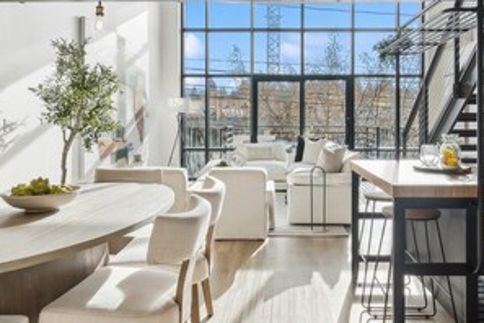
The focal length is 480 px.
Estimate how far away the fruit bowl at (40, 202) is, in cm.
230.7
